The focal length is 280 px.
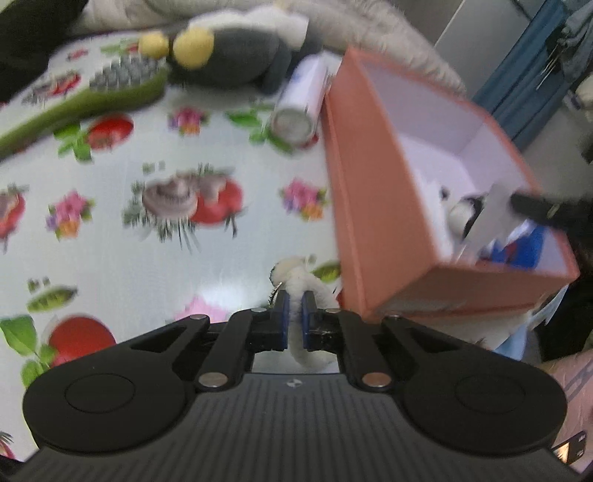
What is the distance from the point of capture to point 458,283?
0.170 m

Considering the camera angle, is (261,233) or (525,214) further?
(261,233)

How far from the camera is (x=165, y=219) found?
9.41 inches

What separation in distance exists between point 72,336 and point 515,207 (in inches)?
13.72

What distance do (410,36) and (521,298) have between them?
3.315 feet

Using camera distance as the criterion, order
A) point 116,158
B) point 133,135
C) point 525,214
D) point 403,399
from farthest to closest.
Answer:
point 133,135 > point 116,158 > point 525,214 > point 403,399

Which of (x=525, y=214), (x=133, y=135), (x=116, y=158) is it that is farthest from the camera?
(x=133, y=135)

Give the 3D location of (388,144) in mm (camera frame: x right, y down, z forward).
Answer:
(75, -72, 209)

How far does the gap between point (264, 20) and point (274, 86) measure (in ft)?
0.395

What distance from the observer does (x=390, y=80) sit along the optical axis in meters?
0.366

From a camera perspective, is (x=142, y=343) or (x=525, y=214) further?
(x=525, y=214)

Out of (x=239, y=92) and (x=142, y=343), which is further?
(x=239, y=92)

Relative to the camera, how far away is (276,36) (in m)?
0.344

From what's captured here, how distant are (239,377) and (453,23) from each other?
2.122 metres

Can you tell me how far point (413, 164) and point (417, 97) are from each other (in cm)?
11.5

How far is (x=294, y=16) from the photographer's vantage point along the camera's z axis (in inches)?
14.62

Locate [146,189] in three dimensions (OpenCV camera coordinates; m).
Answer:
(-0.150, -0.043, 0.249)

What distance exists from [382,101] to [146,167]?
360mm

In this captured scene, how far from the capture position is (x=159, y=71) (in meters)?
0.298

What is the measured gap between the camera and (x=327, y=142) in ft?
1.169

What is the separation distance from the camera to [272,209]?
282 mm

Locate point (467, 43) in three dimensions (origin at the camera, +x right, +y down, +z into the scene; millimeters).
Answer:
(1243, -1367, 1355)

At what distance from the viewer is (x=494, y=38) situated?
127.4 centimetres
